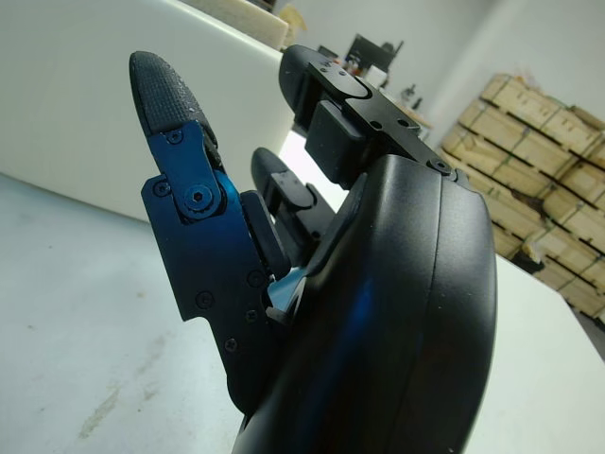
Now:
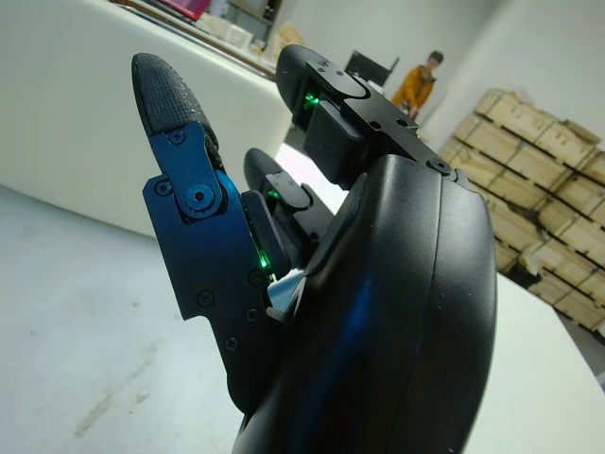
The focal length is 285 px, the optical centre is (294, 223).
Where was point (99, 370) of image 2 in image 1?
[104, 365]
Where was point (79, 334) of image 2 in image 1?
[82, 327]
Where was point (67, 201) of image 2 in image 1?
[65, 187]
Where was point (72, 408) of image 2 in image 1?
[76, 406]
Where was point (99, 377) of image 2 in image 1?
[105, 373]
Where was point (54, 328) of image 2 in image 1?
[55, 321]
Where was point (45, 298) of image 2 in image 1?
[45, 289]
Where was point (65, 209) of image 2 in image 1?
[64, 195]
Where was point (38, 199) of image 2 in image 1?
[34, 184]
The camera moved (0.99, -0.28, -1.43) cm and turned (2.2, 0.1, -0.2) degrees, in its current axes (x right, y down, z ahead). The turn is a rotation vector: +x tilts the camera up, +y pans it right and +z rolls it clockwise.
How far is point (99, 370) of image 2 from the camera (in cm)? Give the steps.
Same point in image 1: (104, 365)
Lens distortion: small
Corrected for the turn = (104, 365) rotated by (-2.2, -0.1, 0.2) degrees = (99, 378)
Shift in y = 378 - 370 = 8 px, too small to triangulate
Depth by eye: about 17.5 cm
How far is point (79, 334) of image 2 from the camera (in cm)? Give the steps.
Same point in image 1: (82, 327)
Lens distortion: small
Corrected for the turn = (82, 327) rotated by (-2.2, -0.1, 0.2) degrees = (78, 339)
Shift in y = 339 - 334 = 5 px, too small to triangulate
Depth by eye: about 18.5 cm
